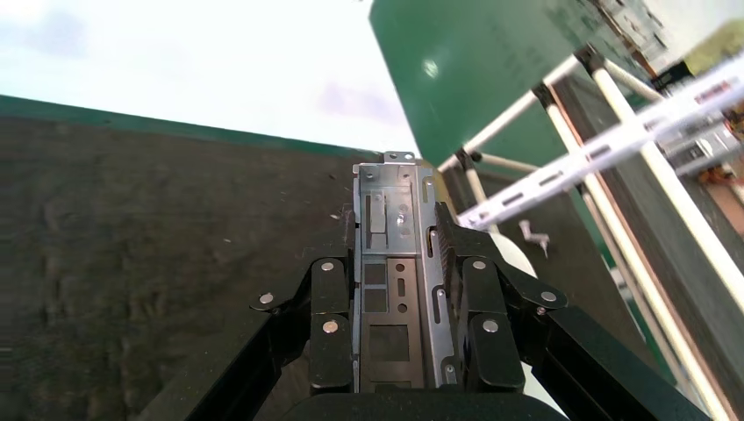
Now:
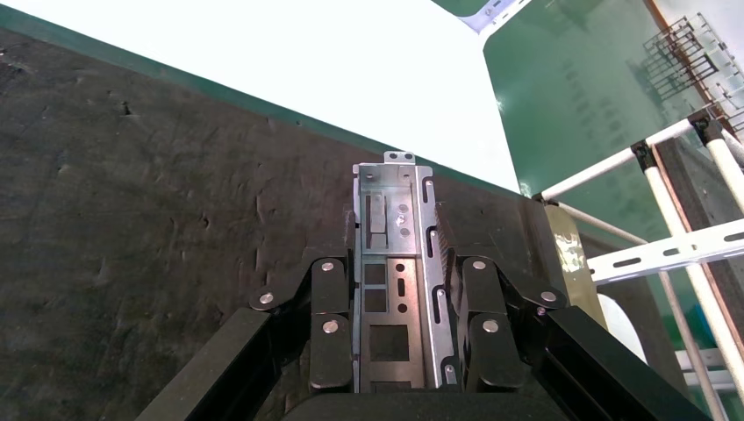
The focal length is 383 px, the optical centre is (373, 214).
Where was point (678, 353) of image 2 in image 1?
[612, 272]
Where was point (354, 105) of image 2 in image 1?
[222, 91]
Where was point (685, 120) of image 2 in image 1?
[572, 57]
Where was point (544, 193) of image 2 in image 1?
[466, 147]
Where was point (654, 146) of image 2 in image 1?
[551, 86]
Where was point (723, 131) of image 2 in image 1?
[607, 62]
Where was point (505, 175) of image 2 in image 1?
[400, 136]
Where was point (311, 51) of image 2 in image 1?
[165, 42]
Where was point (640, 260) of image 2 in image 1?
[518, 193]
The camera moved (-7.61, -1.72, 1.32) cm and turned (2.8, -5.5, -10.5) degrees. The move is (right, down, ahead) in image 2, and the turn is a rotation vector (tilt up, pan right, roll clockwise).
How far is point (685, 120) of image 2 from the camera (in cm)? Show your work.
In image 1: (572, 57)
Lens distortion: small
With the camera's turn undone = (572, 57) rotated by (-2.8, 5.5, 10.5) degrees = (643, 113)
Shift in x = 643 − 685 = -42 px
Pixels from centre = 643 − 373 = 270 px
Depth = (focal length × move right − pixels from centre × move ahead) / shift = (383 × (-7.61) − 270 × 1.32) / (-42) = (-2914.63 − 356.4) / (-42) = -3271.03 / (-42) = 77.9 cm
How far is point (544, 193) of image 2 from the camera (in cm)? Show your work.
In image 1: (466, 147)
Lens distortion: small
With the camera's turn undone = (466, 147) rotated by (-2.8, 5.5, 10.5) degrees = (514, 186)
Shift in x = 514 − 544 = -30 px
Pixels from centre = 514 − 373 = 141 px
Depth = (focal length × move right − pixels from centre × move ahead) / shift = (383 × (-7.61) − 141 × 1.32) / (-30) = (-2914.63 − 186.12) / (-30) = -3100.75 / (-30) = 103.4 cm
